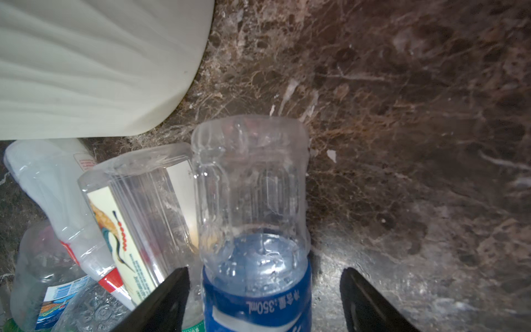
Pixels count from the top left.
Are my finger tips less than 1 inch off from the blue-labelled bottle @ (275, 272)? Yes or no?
yes

